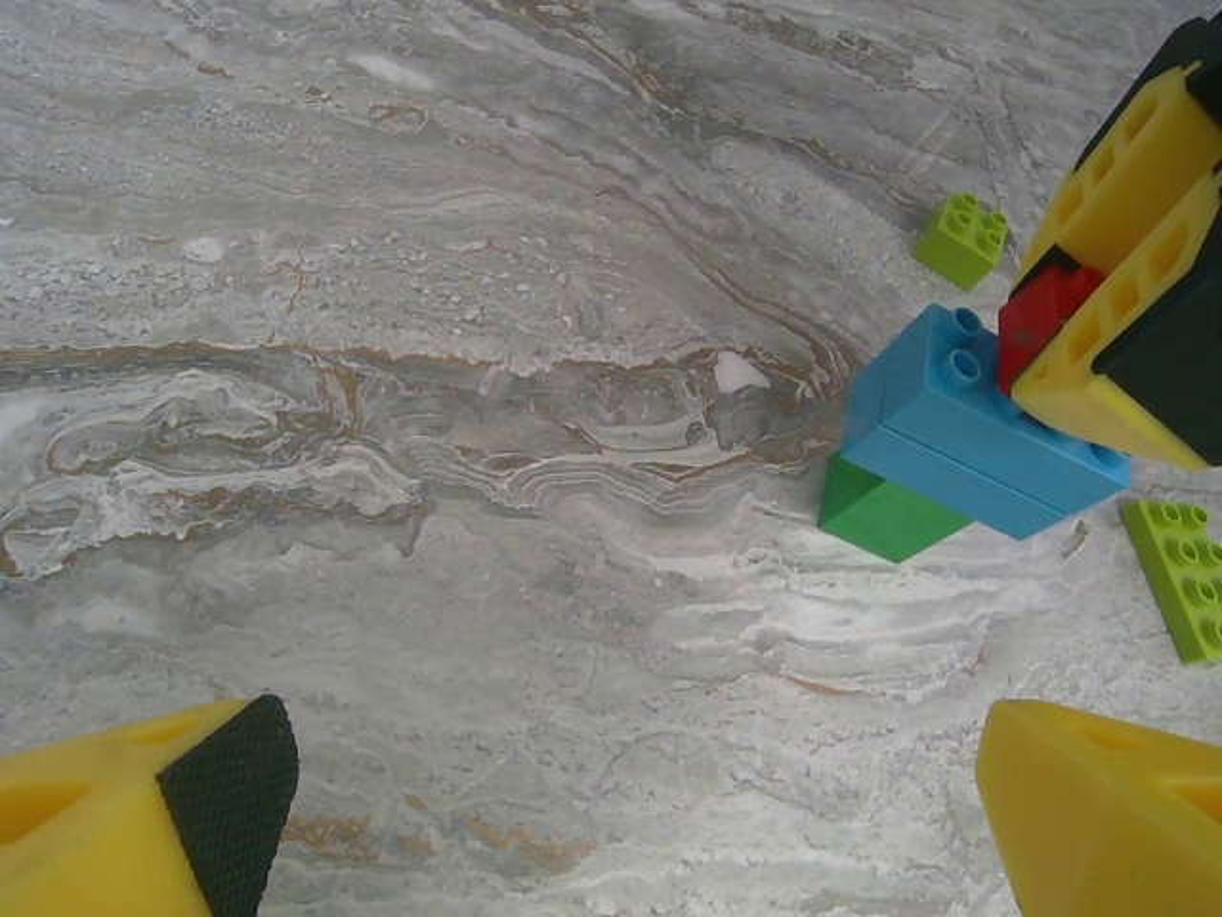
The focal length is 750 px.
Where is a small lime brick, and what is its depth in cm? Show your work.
Pixel: (959, 234)
Edges: (932, 218), (999, 262)
Span in the image = √((999 - 932)² + (262 - 218)²) = 80 px
Actual span ≈ 3.5 cm
Depth = focal length · actual span / span in the image = 750 · 3.5 / 80 = 32.8 cm
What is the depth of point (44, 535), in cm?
17.9
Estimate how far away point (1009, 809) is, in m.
0.086
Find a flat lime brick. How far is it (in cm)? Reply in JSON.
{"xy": [1182, 575], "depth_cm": 28.5}
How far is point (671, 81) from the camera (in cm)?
34.7
